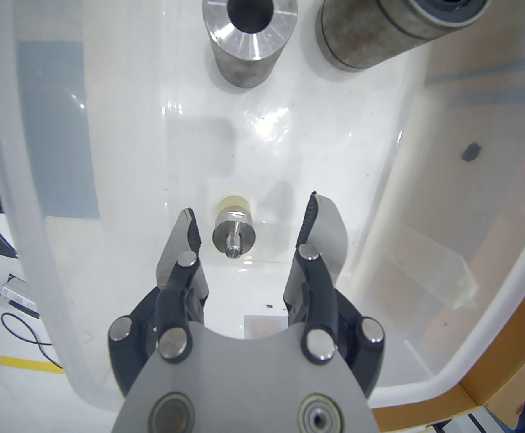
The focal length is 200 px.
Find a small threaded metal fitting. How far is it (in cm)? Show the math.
Pixel: (233, 237)
Opposite edges: (212, 236), (252, 226)
Size in the image = sqrt((252 - 212)^2 + (236 - 226)^2) = 41 px
Actual size: about 2.4 cm
Distance from the camera = focal length * actual size / size in the image = 200 * 2.4 / 41 = 11.7 cm
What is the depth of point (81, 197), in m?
0.142
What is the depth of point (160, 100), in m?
0.124
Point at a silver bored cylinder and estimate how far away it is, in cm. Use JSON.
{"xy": [247, 37], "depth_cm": 7.5}
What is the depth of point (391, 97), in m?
0.133
